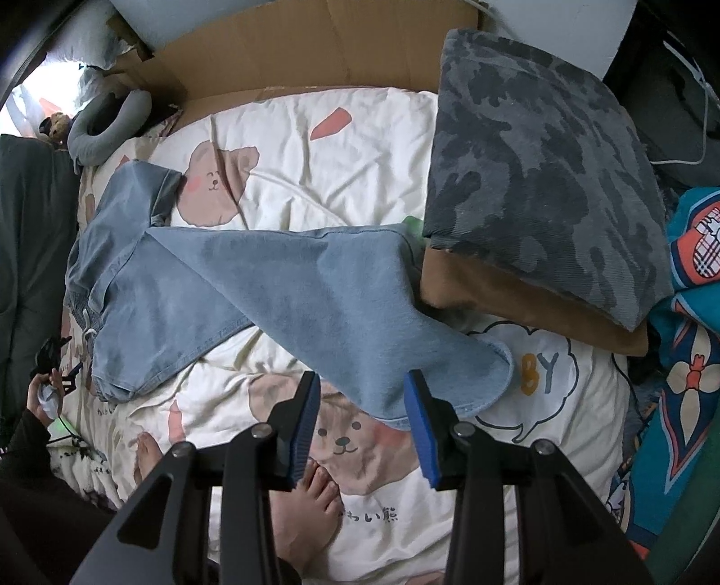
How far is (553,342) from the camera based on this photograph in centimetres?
27.0

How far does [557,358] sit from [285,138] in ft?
1.71

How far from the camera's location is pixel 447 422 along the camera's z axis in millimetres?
83

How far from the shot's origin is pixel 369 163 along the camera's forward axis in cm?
35.9

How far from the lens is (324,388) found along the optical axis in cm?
30.9

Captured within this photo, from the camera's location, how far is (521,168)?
0.17 m

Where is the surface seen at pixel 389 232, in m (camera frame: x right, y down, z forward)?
(0.028, -0.074, 0.275)

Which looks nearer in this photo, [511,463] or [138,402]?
[511,463]

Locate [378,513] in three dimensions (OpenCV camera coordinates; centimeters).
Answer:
(2.1, 25.6, 27.0)

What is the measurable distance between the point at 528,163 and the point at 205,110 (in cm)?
71.5

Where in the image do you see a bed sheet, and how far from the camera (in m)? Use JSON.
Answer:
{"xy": [342, 180], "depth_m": 0.361}

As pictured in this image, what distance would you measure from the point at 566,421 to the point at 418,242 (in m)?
0.29

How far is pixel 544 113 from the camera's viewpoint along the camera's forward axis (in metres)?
0.17

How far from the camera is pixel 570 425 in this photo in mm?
244

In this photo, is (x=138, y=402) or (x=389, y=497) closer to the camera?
(x=389, y=497)

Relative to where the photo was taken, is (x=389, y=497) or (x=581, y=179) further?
(x=389, y=497)

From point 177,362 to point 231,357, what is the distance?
9.6cm

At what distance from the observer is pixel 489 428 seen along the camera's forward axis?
0.854 ft
